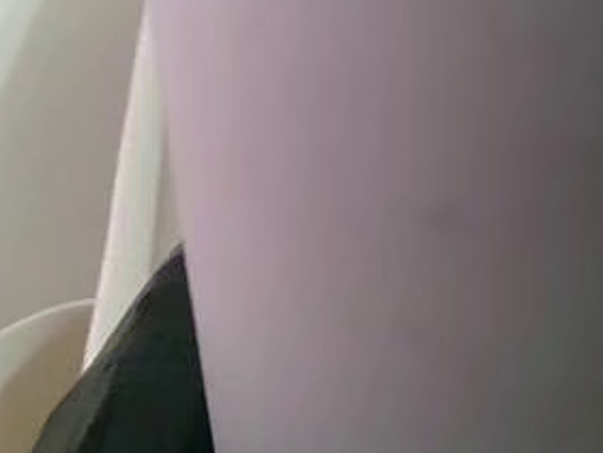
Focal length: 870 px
Measured from the camera, the table leg @ (546, 138) is 4.7cm away.
The estimated depth of point (378, 129) from the camera is 5.0cm.
From the camera's viewpoint, the closer of point (576, 211) and point (121, 331) is point (576, 211).
